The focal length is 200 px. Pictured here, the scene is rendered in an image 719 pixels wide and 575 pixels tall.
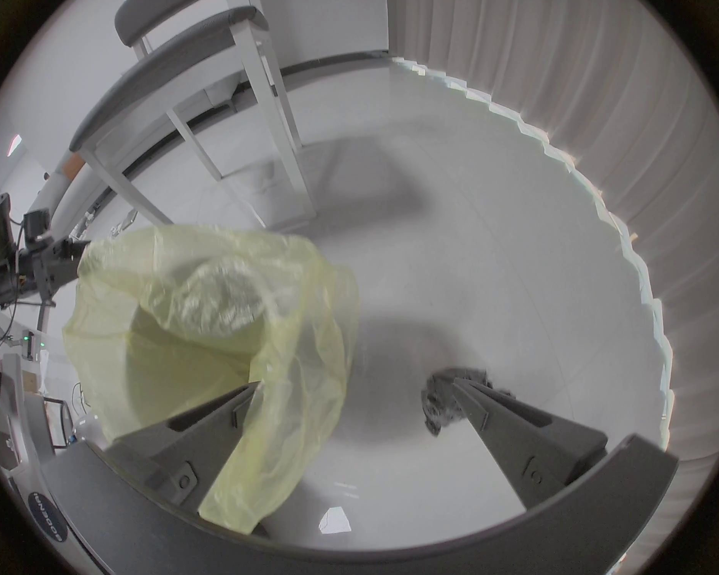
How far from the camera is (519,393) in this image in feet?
0.961

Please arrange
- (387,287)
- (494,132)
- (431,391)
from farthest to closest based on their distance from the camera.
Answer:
1. (494,132)
2. (387,287)
3. (431,391)

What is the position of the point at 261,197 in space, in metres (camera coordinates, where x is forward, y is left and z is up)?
(0.526, 0.293, 0.270)

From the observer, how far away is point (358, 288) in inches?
15.66

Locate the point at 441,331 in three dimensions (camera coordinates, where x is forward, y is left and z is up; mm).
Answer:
(353, -154, -82)

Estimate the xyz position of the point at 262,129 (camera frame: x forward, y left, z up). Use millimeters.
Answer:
(722, 454, 741)

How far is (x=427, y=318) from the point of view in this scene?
36.4cm

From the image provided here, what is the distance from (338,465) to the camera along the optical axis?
27.9 cm

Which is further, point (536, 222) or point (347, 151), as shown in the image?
point (347, 151)

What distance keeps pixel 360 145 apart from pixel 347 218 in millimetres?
333

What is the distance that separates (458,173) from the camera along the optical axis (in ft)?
1.651

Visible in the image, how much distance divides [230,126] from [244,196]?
31.08 inches

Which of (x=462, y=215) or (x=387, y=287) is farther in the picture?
(x=462, y=215)

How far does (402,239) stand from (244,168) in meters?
0.642

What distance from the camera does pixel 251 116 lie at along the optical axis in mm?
823

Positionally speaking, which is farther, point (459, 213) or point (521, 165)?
point (521, 165)

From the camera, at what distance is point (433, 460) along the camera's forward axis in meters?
0.270

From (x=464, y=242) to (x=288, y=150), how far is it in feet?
1.335

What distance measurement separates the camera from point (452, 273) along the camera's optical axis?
1.288ft

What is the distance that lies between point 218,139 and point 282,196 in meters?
0.791

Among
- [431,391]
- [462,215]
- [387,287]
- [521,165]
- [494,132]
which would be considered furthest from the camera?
[494,132]

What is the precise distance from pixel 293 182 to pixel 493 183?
55.9 cm

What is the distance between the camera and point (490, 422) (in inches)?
2.40
